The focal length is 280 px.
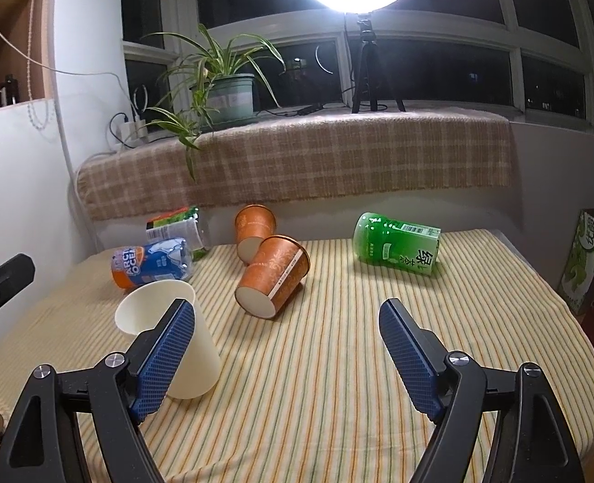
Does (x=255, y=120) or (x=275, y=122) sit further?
(x=255, y=120)

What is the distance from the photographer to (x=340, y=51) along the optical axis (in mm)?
966

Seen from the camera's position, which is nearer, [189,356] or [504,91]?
[189,356]

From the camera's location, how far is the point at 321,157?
0.45 meters

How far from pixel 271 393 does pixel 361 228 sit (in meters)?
0.24

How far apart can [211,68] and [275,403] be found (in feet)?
2.07

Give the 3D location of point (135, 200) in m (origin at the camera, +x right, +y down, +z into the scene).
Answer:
(-0.340, -0.082, 0.520)

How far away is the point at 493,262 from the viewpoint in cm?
34.3

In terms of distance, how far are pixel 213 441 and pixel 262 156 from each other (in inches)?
16.28

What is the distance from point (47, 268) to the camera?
437 millimetres

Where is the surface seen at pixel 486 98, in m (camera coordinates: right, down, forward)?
(0.919, -0.663, 0.994)

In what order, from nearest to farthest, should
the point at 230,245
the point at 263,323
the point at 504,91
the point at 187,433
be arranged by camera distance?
the point at 187,433 → the point at 263,323 → the point at 230,245 → the point at 504,91

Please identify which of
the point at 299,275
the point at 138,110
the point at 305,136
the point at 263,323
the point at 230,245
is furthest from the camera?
the point at 138,110

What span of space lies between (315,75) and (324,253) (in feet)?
3.14

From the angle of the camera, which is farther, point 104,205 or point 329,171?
point 104,205

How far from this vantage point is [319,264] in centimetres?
41.4

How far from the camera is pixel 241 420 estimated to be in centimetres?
20.3

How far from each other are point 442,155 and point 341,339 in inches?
13.84

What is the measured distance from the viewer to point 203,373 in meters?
0.22

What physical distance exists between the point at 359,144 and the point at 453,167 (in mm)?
176

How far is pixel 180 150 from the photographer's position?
465 millimetres

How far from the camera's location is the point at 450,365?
0.07 meters

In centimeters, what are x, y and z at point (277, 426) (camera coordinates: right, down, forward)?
(-1.5, 15.3, 19.7)
